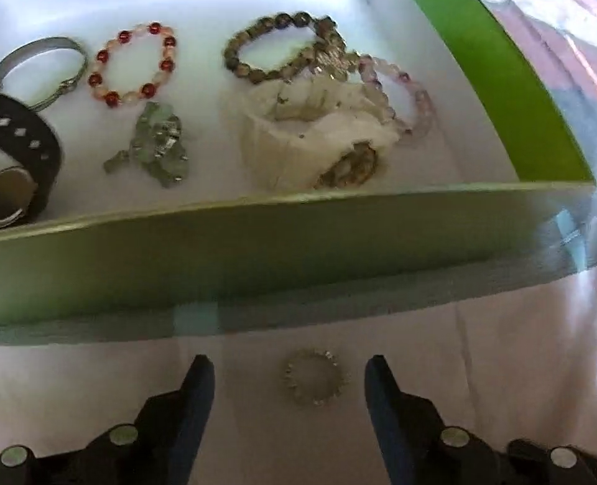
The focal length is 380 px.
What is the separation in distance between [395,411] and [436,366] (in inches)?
2.68

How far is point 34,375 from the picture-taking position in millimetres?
113

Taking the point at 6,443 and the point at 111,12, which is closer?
the point at 6,443

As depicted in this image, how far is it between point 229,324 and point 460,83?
6.32 inches

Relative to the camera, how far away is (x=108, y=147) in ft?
0.512

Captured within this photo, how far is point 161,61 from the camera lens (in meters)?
0.177

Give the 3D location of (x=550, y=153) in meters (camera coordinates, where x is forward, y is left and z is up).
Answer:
(0.127, -0.101, 0.037)

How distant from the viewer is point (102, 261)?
0.276ft

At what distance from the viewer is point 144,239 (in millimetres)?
79

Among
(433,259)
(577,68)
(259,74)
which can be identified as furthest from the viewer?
(577,68)

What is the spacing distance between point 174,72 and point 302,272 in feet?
0.432

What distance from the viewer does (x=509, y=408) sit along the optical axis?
0.470 ft

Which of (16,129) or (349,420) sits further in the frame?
(349,420)

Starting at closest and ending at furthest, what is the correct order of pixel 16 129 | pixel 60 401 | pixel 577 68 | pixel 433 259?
1. pixel 16 129
2. pixel 60 401
3. pixel 433 259
4. pixel 577 68

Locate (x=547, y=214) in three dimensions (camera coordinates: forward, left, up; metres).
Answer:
(0.124, -0.095, 0.012)

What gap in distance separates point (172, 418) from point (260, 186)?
10.3 centimetres

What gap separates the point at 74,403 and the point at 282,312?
3.43 inches

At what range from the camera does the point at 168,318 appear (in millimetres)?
132

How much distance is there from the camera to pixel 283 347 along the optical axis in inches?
5.40

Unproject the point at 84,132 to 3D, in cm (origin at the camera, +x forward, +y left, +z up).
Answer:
(15.7, 10.1, 5.4)

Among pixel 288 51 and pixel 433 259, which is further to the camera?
pixel 288 51

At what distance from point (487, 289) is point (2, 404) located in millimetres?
216

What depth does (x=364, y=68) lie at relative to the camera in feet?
0.573
